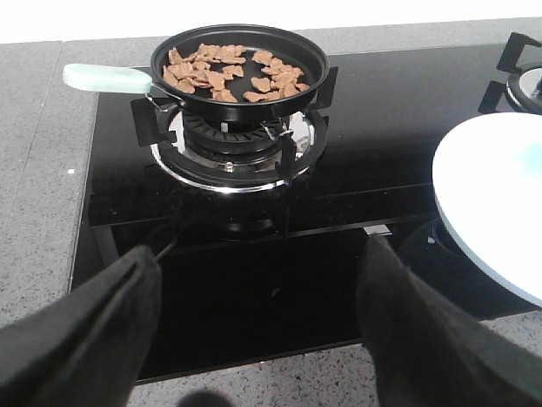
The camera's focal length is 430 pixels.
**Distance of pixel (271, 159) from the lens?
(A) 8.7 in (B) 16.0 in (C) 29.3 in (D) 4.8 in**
B

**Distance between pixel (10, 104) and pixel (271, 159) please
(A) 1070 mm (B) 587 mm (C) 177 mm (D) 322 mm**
D

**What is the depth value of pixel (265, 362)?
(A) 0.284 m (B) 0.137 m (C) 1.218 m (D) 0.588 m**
A

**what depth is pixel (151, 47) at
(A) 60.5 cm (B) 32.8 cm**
A

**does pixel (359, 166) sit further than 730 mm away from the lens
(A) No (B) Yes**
A

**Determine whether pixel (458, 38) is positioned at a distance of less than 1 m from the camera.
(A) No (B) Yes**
B

